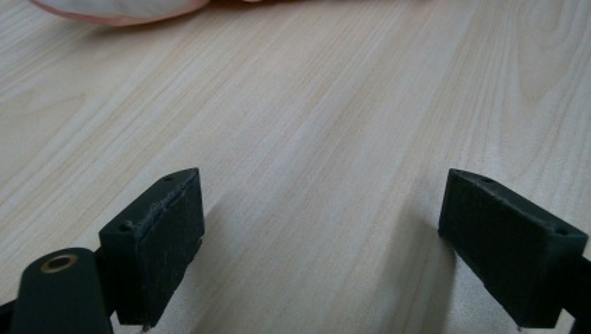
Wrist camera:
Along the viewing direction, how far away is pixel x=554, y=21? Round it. approx. 16 cm
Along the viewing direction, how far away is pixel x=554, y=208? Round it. approx. 11 cm
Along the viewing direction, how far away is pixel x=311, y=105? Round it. approx. 13 cm
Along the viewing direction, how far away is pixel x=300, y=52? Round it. approx. 14 cm
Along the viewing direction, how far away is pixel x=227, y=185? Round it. approx. 11 cm
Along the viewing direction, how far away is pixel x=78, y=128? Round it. approx. 12 cm
